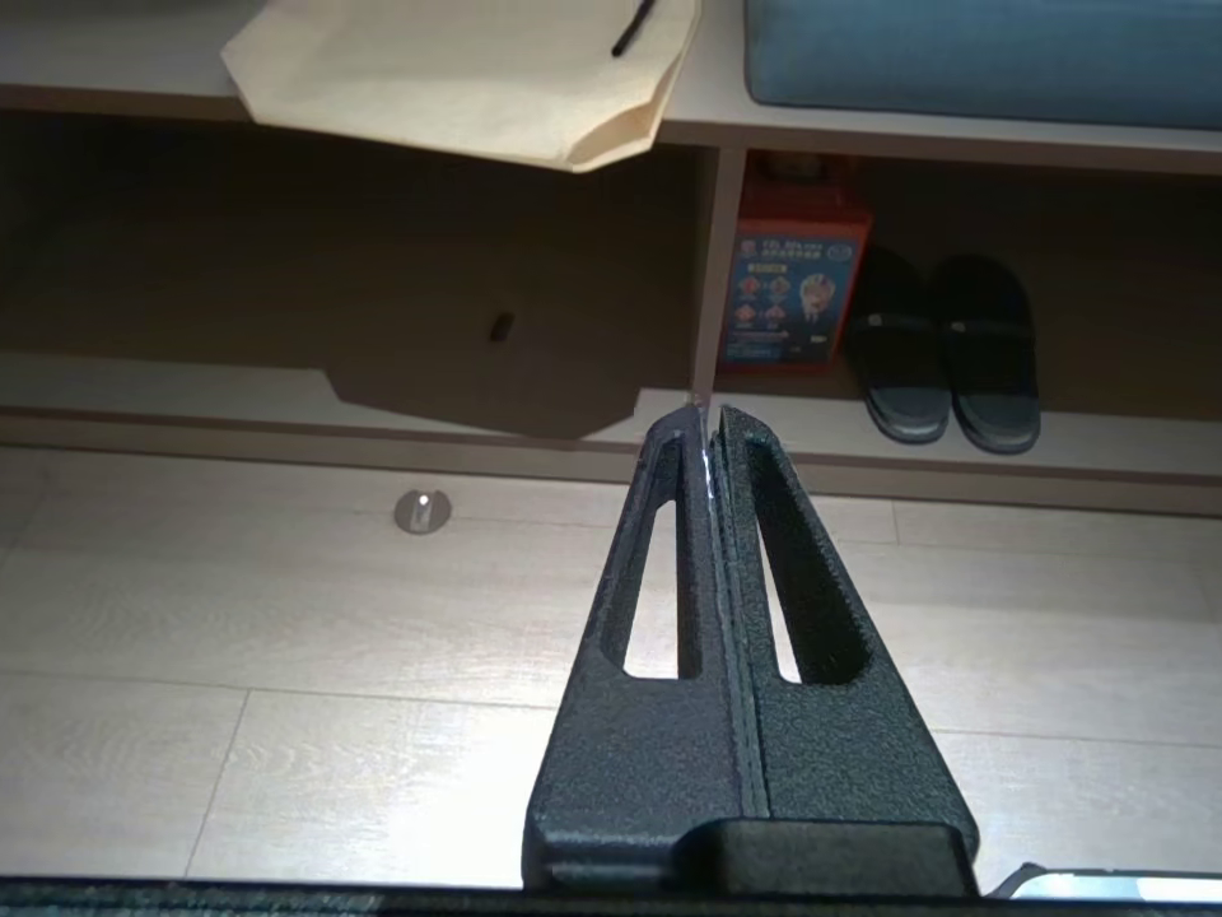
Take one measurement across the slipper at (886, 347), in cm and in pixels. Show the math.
Physical span ~ 9.9 cm
Edge pixels: (848, 356), (937, 336)
Span in pixels = sqrt((937 - 848)**2 + (356 - 336)**2) = 91 px
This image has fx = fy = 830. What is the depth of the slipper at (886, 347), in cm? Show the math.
Distance from the camera = focal length * physical span / span in pixels = 830 * 9.9 / 91 = 90.3 cm
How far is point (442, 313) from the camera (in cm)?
93.1
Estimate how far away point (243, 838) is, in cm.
67.7
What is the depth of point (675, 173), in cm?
107.9
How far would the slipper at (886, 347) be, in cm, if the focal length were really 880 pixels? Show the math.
Distance from the camera = focal length * physical span / span in pixels = 880 * 9.9 / 91 = 95.7 cm
